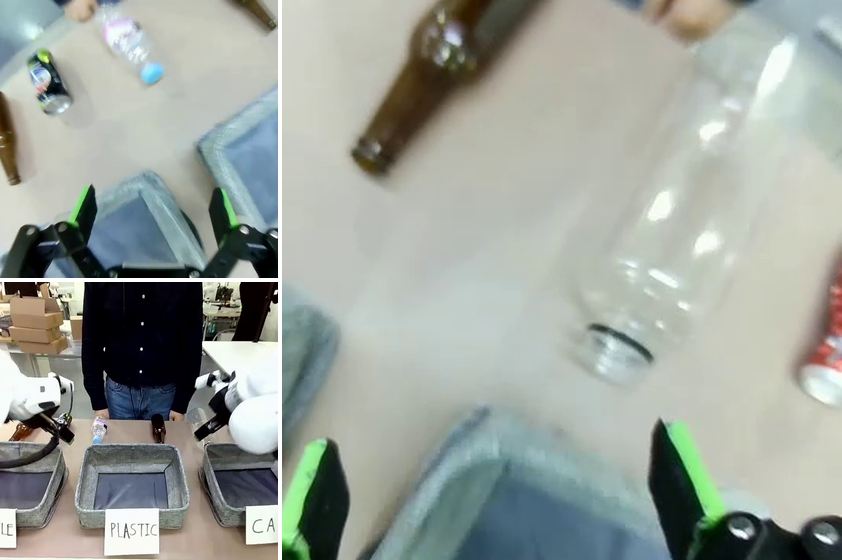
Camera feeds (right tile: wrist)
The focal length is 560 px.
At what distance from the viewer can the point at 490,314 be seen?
32.9cm

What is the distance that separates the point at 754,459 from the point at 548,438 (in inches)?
5.74

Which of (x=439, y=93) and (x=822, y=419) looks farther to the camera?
(x=822, y=419)

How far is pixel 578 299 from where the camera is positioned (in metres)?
0.343

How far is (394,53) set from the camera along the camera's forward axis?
1.120 ft

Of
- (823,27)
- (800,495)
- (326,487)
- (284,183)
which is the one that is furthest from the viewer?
(823,27)

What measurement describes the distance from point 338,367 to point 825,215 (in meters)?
0.361

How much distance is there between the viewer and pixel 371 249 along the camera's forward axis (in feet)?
1.045

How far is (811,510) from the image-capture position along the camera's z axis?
361 mm

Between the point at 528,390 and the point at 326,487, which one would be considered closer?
the point at 326,487

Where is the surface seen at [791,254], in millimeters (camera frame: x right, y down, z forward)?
(168, -20, 388)

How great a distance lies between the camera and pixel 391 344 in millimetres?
313

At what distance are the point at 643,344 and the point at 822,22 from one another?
4.842 feet

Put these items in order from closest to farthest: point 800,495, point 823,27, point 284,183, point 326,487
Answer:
1. point 326,487
2. point 284,183
3. point 800,495
4. point 823,27

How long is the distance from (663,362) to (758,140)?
0.603ft

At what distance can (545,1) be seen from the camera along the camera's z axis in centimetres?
37.6

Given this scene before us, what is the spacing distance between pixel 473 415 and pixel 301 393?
0.100 meters

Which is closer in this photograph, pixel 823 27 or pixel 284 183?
pixel 284 183

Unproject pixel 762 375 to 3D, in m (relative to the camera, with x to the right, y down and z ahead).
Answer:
(0.138, 0.062, 0.367)

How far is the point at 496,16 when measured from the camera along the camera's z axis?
1.031 ft

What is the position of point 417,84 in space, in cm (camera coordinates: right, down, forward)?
(-8.0, -11.4, 30.4)

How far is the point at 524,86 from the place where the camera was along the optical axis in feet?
1.177

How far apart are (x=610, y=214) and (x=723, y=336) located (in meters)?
0.109
